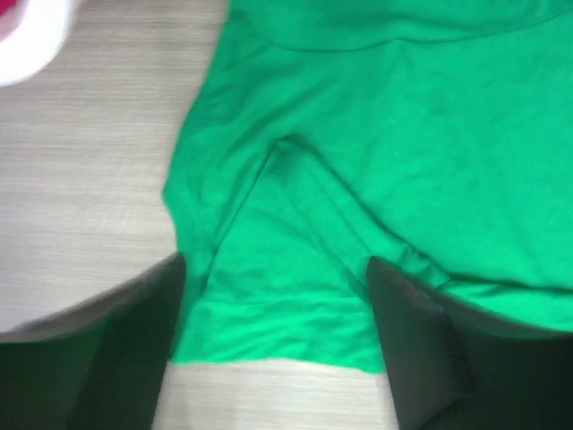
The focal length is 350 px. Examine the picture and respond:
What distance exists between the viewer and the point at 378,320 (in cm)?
13.6

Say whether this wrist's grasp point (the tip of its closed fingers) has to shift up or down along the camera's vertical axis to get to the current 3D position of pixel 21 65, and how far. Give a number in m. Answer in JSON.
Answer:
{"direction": "up", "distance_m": 0.075}

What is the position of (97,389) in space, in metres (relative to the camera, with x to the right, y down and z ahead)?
(-0.042, 0.038, 0.076)

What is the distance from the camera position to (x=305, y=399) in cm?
37.3

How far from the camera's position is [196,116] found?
9.57 inches

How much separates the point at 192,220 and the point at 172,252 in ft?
0.127

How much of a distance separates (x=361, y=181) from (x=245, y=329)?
176mm

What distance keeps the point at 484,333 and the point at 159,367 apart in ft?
0.324

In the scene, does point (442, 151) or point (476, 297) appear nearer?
point (442, 151)

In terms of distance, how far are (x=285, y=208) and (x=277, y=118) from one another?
0.220ft

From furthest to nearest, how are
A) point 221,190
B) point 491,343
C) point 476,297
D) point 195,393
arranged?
point 195,393
point 476,297
point 221,190
point 491,343

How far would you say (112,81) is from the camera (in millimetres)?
236

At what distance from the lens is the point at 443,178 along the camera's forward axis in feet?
0.829

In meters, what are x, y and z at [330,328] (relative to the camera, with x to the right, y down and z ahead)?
(0.040, 0.103, 0.323)

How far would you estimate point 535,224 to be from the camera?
10.39 inches

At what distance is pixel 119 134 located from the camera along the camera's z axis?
0.253 meters

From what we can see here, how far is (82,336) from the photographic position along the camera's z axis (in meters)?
0.070

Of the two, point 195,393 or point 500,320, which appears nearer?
point 500,320

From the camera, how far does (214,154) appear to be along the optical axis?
10.01 inches

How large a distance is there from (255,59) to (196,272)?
0.168 meters

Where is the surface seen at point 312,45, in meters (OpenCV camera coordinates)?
(0.016, -0.108, 0.219)

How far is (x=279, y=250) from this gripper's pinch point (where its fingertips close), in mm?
136

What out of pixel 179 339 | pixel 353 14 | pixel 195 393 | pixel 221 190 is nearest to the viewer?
pixel 353 14

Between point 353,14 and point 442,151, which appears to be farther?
point 442,151

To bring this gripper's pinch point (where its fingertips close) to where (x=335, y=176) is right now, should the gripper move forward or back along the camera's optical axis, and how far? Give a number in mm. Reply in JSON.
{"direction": "forward", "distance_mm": 108}

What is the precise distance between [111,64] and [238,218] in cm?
13.7

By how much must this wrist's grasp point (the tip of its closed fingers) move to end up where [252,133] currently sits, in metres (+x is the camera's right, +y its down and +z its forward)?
(-0.021, -0.077, 0.097)
